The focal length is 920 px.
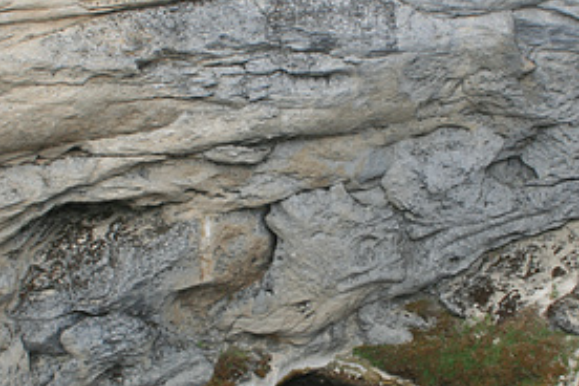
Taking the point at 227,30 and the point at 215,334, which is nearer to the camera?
the point at 227,30

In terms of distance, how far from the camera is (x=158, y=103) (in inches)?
1015

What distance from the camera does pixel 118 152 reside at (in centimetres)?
2589

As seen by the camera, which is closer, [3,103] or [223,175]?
[3,103]

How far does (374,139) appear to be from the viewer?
96.1 ft

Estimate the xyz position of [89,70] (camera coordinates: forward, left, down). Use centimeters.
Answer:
(2427, 524, -321)

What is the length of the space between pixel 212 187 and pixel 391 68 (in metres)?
6.47

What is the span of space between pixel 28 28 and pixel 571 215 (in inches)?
747

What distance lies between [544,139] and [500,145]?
1.54 meters

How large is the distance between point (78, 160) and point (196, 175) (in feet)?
11.9

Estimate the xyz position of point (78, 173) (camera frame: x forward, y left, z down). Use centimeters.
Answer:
(2561, 583, -55)

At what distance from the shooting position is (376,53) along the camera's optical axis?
88.8ft

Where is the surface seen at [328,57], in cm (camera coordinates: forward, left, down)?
(2676, -113, -391)

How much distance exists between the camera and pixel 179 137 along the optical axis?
26.3 meters

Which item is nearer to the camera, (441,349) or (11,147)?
(11,147)

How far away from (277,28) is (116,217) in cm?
741

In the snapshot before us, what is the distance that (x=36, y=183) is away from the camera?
24997 millimetres

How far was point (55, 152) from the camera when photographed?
25257mm

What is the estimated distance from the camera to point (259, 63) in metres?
26.3

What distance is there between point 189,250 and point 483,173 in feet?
33.9

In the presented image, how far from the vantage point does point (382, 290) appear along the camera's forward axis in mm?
32241
